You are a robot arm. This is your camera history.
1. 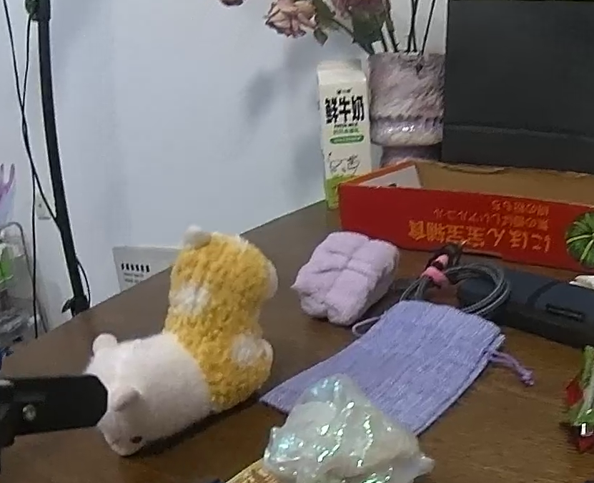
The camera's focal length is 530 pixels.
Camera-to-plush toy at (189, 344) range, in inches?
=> ~11.3 inches
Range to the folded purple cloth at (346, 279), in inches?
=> ~15.9 inches
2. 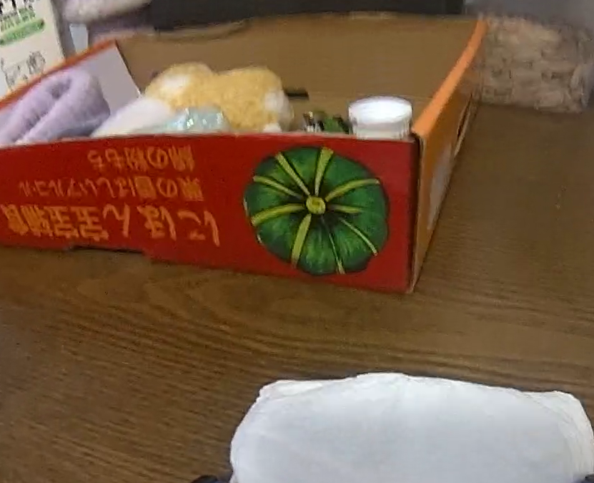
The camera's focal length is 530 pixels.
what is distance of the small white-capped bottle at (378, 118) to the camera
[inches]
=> ~13.1 inches
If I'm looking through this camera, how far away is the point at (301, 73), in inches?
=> ~16.3 inches
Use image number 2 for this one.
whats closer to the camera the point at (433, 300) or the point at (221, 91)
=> the point at (433, 300)
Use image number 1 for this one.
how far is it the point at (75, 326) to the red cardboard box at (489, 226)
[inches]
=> ~16.7 inches
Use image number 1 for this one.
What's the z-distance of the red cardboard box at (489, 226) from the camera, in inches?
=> ~20.5 inches
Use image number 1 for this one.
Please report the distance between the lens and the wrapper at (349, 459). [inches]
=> ~7.3 inches
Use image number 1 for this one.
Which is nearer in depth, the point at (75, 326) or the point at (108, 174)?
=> the point at (75, 326)
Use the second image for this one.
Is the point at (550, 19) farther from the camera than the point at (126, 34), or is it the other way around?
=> the point at (126, 34)
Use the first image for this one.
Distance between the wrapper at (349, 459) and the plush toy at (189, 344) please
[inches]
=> ~5.2 inches
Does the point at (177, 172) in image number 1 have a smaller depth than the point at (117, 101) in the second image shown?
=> nope
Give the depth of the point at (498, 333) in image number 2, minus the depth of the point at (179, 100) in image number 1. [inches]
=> -39.5 inches
